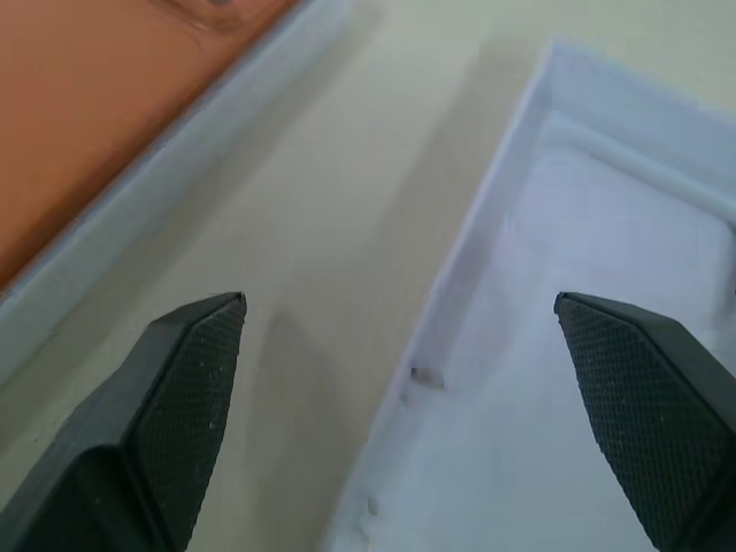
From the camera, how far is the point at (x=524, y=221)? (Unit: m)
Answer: Its depth is about 0.140m.
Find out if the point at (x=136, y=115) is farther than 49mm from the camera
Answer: Yes
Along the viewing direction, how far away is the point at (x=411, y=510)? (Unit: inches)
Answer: Approximately 4.1in.
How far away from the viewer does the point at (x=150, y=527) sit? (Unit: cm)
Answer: About 6.0cm from the camera.
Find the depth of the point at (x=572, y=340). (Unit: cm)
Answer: Estimated at 9.6cm.
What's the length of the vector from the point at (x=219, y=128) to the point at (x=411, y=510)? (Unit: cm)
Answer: My estimate is 11.0cm.
